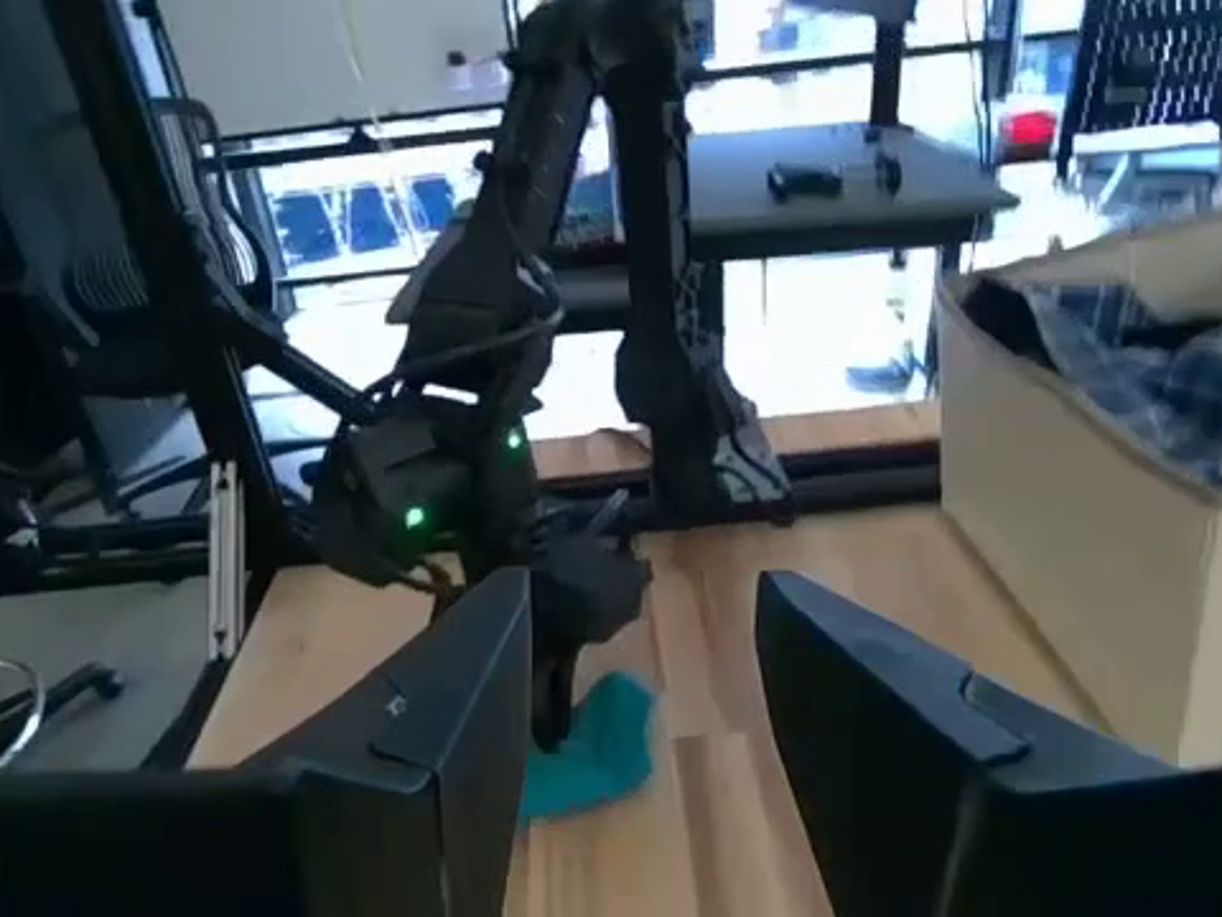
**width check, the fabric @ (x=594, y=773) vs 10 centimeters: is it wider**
No.

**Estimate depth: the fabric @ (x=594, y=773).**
It's about 49.2 centimeters away.

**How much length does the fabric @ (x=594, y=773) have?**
I'd guess 10.2 centimeters.

